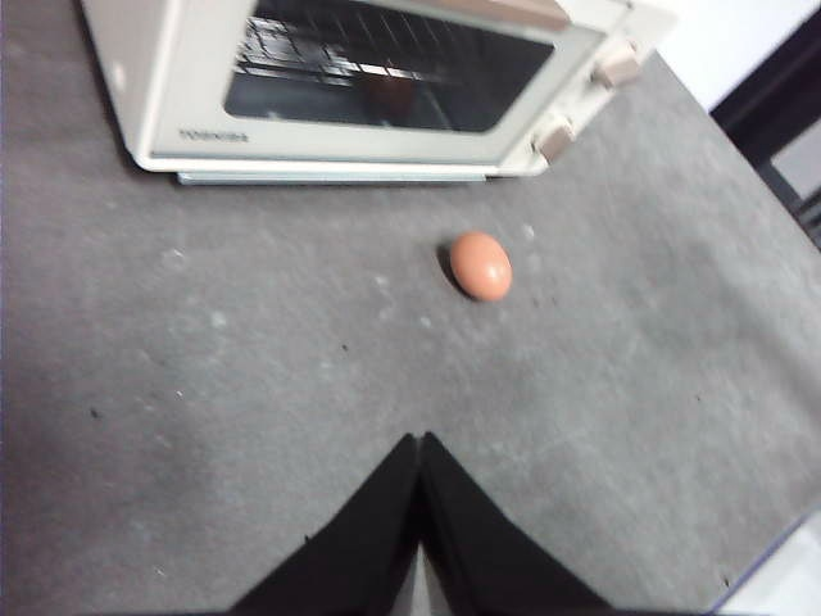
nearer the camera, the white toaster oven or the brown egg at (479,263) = The white toaster oven.
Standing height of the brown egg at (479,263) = 1.3 inches.
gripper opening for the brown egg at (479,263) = 2.2 inches.
